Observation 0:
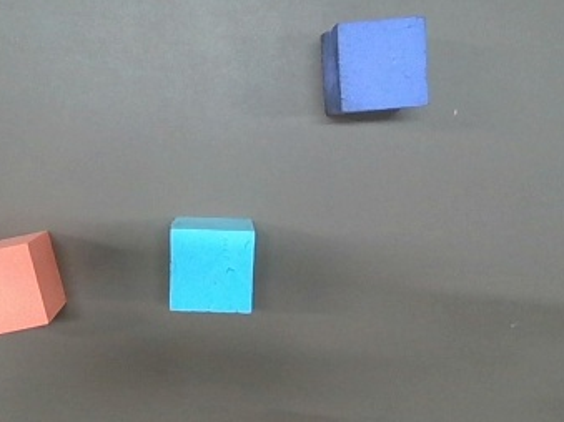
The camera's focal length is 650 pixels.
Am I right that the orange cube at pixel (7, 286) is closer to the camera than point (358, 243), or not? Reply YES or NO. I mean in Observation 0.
YES.
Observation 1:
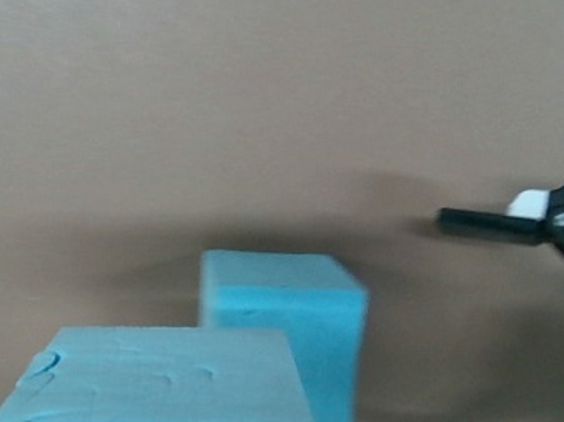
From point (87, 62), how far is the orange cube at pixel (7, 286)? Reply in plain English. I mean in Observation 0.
It comes to 17.6 centimetres.
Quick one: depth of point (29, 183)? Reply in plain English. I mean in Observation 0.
Looks like 47.9 centimetres.
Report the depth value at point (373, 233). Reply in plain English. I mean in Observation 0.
Close to 51.8 centimetres.
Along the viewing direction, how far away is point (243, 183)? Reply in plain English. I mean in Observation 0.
It's about 50.0 centimetres away.
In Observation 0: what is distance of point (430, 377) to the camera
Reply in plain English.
Maybe 54.0 centimetres.
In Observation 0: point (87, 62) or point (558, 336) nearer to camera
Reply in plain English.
Point (87, 62) is in front.
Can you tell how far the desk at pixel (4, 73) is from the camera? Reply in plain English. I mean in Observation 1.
26.6 centimetres, roughly.
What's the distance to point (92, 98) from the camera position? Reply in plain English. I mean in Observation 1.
I'd estimate 27.5 centimetres.
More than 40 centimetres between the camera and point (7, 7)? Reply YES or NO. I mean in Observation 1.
NO.
